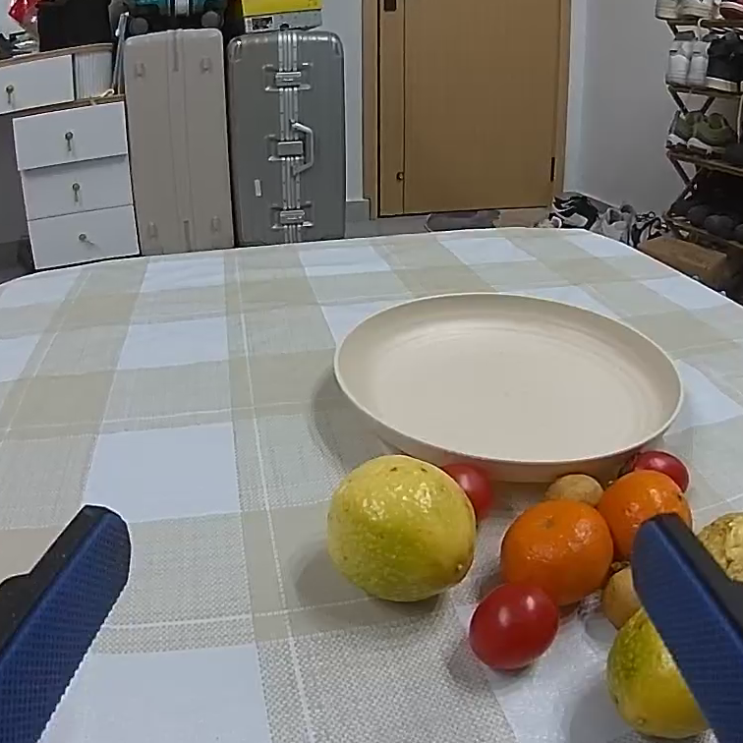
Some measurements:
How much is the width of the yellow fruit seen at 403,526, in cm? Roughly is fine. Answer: Roughly 5 centimeters.
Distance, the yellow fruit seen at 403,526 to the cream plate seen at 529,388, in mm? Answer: Roughly 182 millimeters.
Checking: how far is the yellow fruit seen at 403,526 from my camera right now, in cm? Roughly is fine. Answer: Roughly 19 centimeters.
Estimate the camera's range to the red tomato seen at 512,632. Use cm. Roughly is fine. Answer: Roughly 17 centimeters.
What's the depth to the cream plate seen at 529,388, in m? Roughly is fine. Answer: Roughly 0.35 meters.
